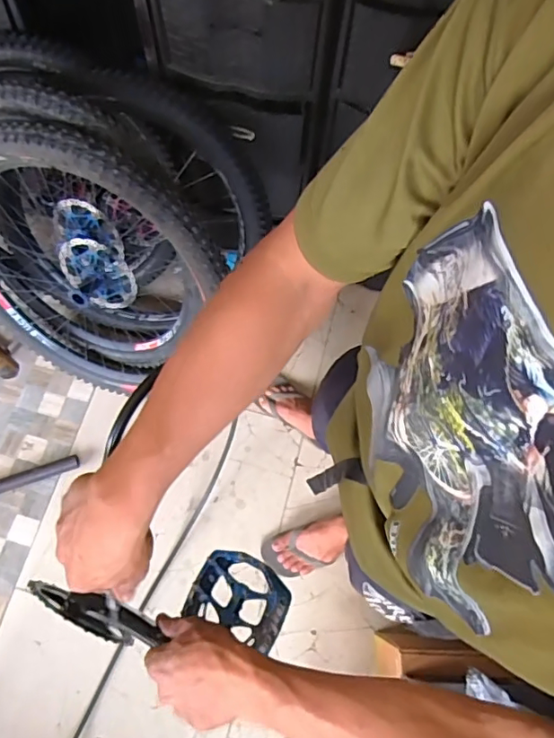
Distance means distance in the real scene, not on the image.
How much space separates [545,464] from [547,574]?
5.2 cm

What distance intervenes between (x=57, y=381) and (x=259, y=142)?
0.840m

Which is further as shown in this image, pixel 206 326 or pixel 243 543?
pixel 243 543

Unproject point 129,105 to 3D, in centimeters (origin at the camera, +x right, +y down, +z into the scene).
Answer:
(-30.2, -53.3, 103.1)

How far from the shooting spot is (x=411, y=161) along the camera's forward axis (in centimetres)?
28.2

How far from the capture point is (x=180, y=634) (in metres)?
0.519

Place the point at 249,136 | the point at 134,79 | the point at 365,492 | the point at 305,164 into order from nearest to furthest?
the point at 365,492 → the point at 134,79 → the point at 249,136 → the point at 305,164

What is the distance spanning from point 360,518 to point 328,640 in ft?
2.958

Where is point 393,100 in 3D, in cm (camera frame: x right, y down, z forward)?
(6.2, -14.7, 29.2)

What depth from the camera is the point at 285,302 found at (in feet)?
1.271

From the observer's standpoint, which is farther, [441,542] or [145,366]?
[145,366]

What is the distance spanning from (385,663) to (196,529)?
1.710 ft

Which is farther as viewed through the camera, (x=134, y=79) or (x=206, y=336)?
(x=134, y=79)

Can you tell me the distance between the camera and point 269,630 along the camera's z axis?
1.722 ft

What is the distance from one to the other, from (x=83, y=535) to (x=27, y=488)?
42.48 inches

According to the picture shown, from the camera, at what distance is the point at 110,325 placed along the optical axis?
1472 mm

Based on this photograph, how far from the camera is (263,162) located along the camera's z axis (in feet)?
3.951

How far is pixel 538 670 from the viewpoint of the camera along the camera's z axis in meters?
0.301

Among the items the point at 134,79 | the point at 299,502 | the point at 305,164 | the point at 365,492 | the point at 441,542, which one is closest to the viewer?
the point at 441,542

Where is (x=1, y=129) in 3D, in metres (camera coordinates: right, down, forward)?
(-0.500, -0.432, 0.899)

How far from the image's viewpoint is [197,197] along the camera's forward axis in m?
1.316

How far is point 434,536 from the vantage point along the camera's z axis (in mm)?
377

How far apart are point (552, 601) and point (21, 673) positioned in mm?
1363
